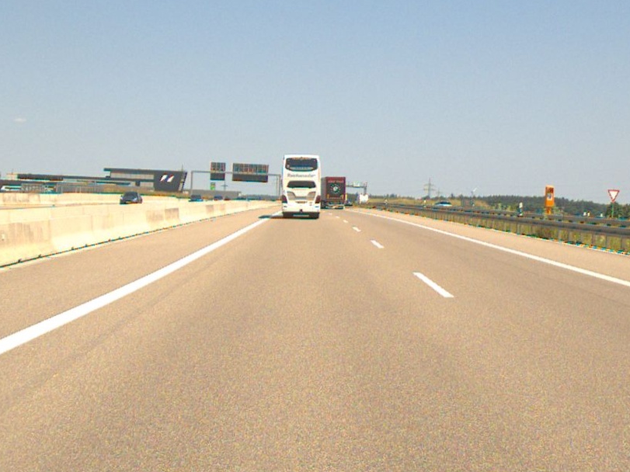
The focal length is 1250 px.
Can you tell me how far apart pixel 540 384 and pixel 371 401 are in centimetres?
165

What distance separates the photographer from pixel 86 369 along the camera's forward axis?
36.6 feet

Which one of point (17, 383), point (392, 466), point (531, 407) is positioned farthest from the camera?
point (17, 383)

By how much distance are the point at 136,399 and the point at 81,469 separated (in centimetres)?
245

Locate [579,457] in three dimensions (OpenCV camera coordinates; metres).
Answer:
(1.59, 1.26, 7.53)

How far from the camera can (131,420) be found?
867cm

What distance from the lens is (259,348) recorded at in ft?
41.5

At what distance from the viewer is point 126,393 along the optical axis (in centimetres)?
975

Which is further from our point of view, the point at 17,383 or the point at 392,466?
the point at 17,383

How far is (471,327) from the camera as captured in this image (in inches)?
584

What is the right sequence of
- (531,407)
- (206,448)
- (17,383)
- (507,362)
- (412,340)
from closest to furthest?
(206,448), (531,407), (17,383), (507,362), (412,340)

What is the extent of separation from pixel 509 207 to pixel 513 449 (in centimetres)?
6100

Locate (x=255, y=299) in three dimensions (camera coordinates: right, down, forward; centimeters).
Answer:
(-88, 88, 1858)

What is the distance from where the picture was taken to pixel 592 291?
68.3 feet

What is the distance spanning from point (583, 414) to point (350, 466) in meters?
2.49

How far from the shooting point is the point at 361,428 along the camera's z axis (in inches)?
328

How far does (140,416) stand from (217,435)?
1.02m

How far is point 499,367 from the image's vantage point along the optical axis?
11385mm

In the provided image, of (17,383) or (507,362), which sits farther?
(507,362)

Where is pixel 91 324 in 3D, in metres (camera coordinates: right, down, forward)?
(-2.62, 0.99, 14.83)

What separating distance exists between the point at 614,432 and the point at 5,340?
710 cm

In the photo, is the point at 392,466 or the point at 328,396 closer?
the point at 392,466

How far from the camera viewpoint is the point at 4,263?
25105 millimetres
